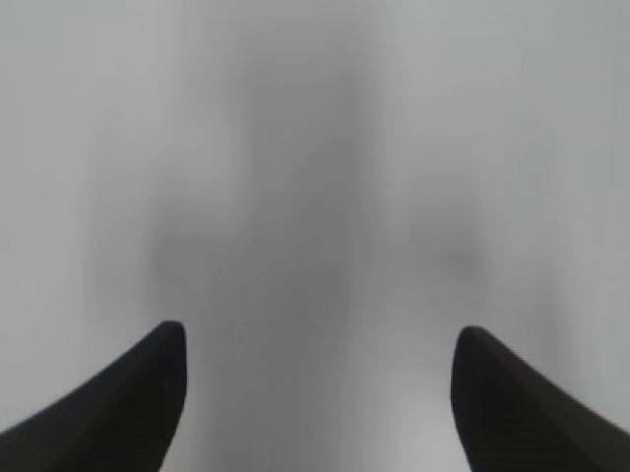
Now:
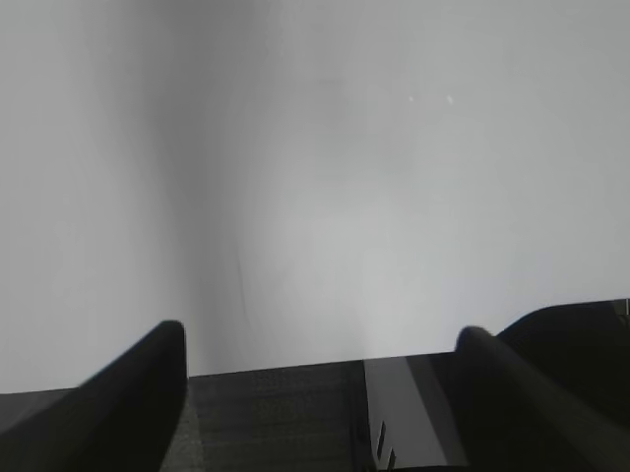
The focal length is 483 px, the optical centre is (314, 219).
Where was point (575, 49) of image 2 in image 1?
out of view
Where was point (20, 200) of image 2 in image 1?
out of view
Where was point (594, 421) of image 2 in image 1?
on the gripper
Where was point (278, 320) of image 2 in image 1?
out of view
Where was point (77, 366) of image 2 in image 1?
out of view
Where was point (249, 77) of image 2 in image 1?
out of view
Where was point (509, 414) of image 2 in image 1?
on the gripper
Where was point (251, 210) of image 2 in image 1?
out of view
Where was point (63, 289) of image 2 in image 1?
out of view
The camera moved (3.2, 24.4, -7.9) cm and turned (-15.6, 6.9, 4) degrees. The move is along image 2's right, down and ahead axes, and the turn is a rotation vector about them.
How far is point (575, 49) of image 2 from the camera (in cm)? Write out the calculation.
In image 1: out of view, so can't triangulate
Depth by eye: about 27.6 cm
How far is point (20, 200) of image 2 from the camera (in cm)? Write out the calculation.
In image 1: out of view, so can't triangulate
Depth by eye: about 29.0 cm
